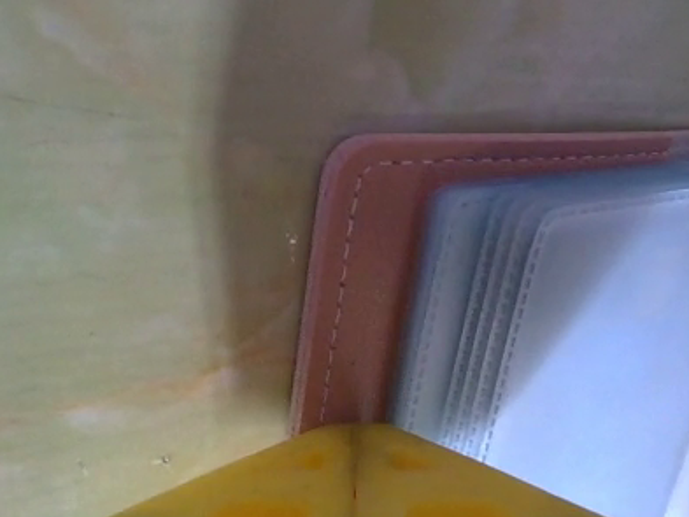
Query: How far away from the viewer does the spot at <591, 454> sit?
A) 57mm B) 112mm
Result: B
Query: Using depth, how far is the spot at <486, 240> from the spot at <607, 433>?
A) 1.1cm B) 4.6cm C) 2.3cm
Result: B
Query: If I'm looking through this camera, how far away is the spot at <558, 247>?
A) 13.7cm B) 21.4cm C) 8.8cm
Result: C
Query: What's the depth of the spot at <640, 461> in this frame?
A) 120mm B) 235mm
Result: A
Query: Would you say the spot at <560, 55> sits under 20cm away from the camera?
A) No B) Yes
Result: B
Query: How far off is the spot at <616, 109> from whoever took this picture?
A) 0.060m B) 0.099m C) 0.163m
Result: B
